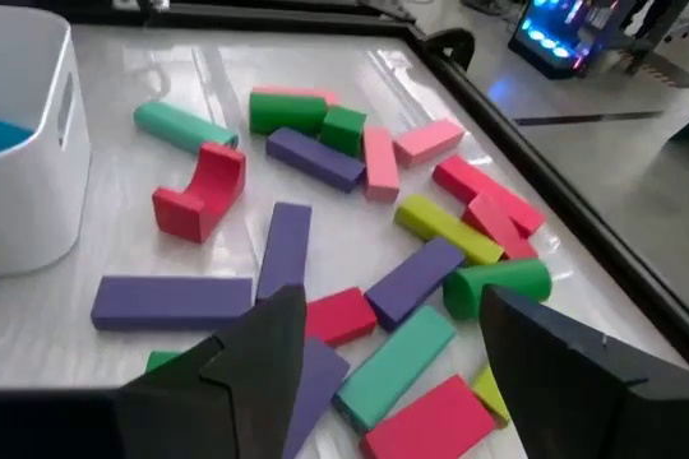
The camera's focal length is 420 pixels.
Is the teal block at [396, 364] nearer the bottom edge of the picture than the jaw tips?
yes
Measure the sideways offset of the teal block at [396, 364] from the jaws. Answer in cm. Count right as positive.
+1
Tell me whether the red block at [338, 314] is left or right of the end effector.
left
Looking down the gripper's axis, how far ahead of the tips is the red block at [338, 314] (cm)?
10
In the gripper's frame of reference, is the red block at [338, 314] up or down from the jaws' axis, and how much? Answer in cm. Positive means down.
+7
